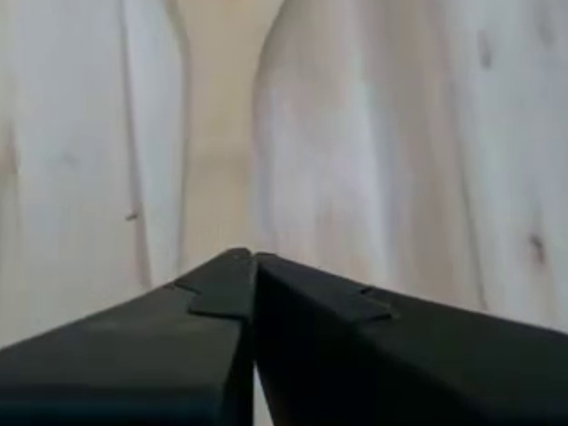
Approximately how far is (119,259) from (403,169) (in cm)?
10.9

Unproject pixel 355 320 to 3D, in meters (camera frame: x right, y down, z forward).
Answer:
(0.008, 0.012, 0.069)

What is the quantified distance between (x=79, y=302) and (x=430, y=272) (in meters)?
0.127

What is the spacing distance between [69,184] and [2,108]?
1.45 inches

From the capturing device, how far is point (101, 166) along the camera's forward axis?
0.664 ft

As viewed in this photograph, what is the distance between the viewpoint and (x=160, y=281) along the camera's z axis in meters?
0.204

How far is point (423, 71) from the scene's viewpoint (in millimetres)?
226

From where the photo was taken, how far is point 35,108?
0.199 meters

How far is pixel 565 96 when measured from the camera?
0.776 ft

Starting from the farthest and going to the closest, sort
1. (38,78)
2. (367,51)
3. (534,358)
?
(367,51) → (38,78) → (534,358)

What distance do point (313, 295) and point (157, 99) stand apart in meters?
0.148

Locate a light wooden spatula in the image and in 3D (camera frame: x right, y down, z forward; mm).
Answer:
(230,13), at (-20, -75, 214)

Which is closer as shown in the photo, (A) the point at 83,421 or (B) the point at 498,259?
(A) the point at 83,421

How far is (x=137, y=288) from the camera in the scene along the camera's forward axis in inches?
7.98

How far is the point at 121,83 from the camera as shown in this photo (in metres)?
0.205

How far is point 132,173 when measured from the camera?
0.204m

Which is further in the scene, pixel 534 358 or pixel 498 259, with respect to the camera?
pixel 498 259

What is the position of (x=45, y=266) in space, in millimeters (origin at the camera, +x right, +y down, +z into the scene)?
(-84, 19, 197)
